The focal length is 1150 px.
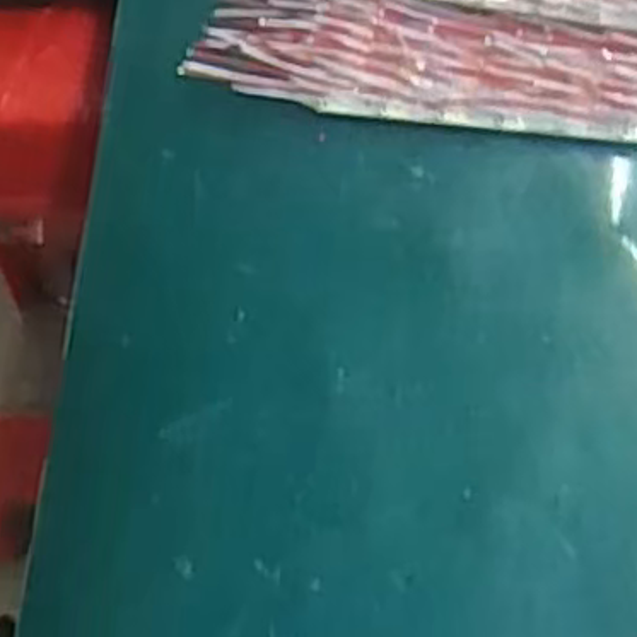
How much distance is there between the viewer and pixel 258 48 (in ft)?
1.15

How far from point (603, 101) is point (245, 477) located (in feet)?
0.49

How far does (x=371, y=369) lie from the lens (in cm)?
27.7

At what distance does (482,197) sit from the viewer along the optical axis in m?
0.31

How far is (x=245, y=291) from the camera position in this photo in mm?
296

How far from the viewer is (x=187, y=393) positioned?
27.7 cm

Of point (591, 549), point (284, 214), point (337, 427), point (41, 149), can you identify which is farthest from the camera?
point (41, 149)

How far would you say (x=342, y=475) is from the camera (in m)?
0.26

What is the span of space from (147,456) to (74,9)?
58.2 centimetres

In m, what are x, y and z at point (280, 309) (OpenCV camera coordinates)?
(-0.009, -0.002, 0.290)

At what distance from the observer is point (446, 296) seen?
0.29m

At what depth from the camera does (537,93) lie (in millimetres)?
326

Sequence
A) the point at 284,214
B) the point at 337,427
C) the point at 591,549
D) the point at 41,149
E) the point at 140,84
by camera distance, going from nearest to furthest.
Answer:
1. the point at 591,549
2. the point at 337,427
3. the point at 284,214
4. the point at 140,84
5. the point at 41,149

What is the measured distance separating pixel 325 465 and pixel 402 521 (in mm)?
22

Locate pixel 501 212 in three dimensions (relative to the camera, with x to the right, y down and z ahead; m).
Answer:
(0.049, -0.028, 0.303)

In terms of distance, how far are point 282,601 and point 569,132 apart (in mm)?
156

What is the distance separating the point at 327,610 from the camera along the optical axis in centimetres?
23.9

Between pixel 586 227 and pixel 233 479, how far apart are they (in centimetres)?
11.3

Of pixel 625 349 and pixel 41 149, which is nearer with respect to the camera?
pixel 625 349

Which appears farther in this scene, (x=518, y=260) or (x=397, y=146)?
(x=397, y=146)

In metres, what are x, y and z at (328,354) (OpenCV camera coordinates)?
(0.003, 0.009, 0.280)

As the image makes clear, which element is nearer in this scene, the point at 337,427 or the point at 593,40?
the point at 337,427
